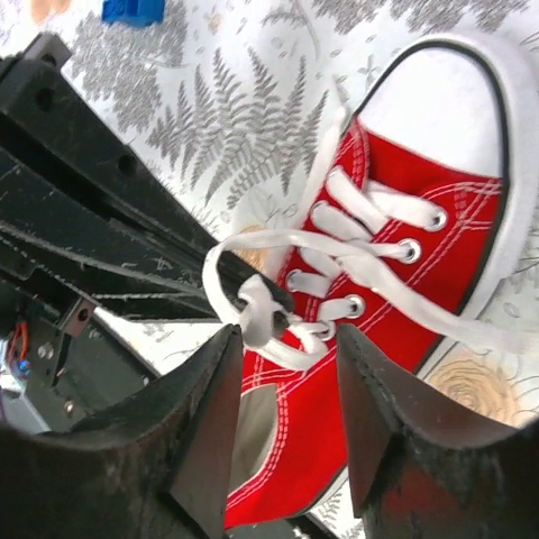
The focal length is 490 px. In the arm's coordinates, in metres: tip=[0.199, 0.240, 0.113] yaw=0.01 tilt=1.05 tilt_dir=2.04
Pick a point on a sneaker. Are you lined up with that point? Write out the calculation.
Sneaker: at (393, 261)
Going straight down, the gripper lands at: (384, 320)
Offset right in the image ≈ 0.005 m
Offset up in the image ≈ 0.024 m
Image right, in the arm's axes = (cos(yaw), sin(yaw)) = (cos(0.01), sin(0.01)) = (1.000, 0.010)
Image up, in the arm's axes = (-sin(yaw), cos(yaw)) = (-0.010, 1.000)
Move = offset right · image right + offset up · image up = 0.005 · (1.000, 0.010) + 0.024 · (-0.010, 1.000) = (0.005, 0.024) m
New position = tip + move = (0.199, 0.240) + (0.005, 0.024) = (0.204, 0.264) m
Distance to move = √(0.005² + 0.024²) = 0.025 m
Lined up (within 0.02 m)? 0.025 ≥ 0.02, so no
